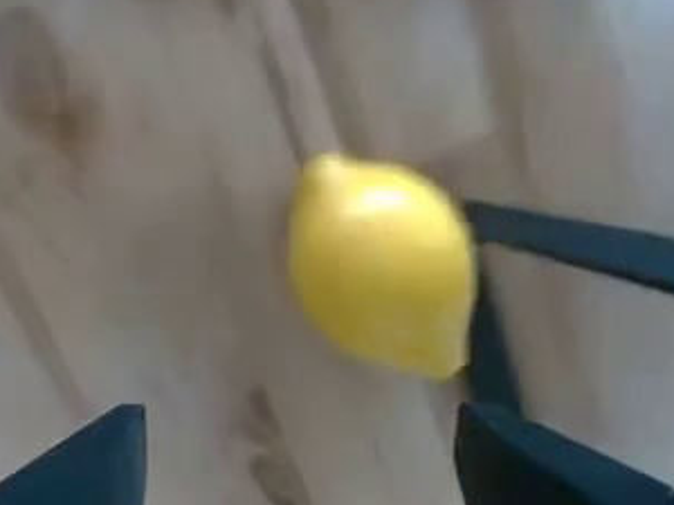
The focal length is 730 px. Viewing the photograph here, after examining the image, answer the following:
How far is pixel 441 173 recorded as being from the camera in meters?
0.21

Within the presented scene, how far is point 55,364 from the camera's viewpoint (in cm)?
17.4

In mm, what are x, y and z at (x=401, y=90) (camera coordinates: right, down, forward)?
(16, -43, 199)

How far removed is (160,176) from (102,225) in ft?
0.06

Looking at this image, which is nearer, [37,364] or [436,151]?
[37,364]

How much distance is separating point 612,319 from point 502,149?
0.227 ft

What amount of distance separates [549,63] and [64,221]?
14.0 cm

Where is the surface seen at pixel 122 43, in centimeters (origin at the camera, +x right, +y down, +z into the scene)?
(-5.1, -4.9, 17.0)

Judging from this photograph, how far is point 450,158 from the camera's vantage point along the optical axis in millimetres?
208

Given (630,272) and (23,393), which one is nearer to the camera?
(630,272)

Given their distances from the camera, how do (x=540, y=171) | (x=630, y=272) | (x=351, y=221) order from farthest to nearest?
(x=540, y=171), (x=351, y=221), (x=630, y=272)

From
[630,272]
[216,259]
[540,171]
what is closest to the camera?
[630,272]

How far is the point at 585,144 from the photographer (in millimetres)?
225

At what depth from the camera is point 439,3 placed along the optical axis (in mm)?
200

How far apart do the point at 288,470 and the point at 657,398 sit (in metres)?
0.13

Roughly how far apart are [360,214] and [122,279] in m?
0.06

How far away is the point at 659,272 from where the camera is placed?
0.13 metres

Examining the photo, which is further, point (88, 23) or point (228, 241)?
point (228, 241)

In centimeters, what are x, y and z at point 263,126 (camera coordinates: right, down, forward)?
(-1.9, -3.2, 18.6)

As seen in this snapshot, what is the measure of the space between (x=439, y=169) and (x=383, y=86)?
0.03 m

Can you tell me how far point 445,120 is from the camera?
0.21 metres

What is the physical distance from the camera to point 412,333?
17.1 centimetres

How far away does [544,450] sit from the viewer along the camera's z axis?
88mm
